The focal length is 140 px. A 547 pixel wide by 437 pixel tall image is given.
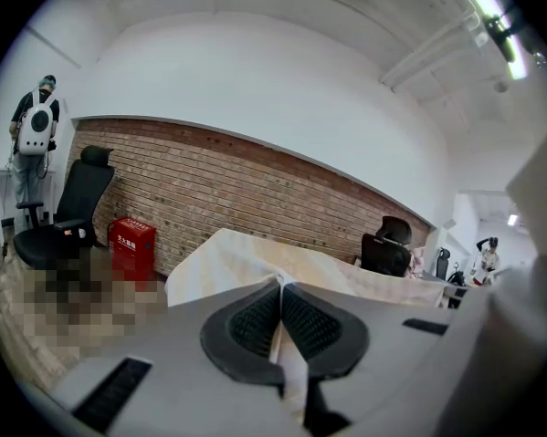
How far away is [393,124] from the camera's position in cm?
99.6

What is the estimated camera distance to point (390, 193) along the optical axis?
1109 millimetres

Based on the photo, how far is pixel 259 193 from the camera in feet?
3.56

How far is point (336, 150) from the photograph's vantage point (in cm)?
97.2

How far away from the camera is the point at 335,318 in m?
0.06

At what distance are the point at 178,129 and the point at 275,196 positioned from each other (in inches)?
40.21

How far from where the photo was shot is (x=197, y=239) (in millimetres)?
1074

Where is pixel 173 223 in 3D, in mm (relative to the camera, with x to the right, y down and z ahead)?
(-843, 44, 1025)

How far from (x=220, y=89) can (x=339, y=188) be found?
1.30m

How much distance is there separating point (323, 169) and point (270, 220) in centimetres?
64.3

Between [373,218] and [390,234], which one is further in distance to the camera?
[373,218]

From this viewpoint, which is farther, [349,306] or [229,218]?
[229,218]

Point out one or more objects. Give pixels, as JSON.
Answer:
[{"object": "person", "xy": [27, 173]}, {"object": "tablecloth", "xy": [234, 259]}]

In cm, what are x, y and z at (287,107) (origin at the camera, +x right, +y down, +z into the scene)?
(9.7, -84.8, 86.8)

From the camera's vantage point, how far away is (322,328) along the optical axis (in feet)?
0.20

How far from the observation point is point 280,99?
0.85 m

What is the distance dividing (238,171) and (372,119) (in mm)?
1347
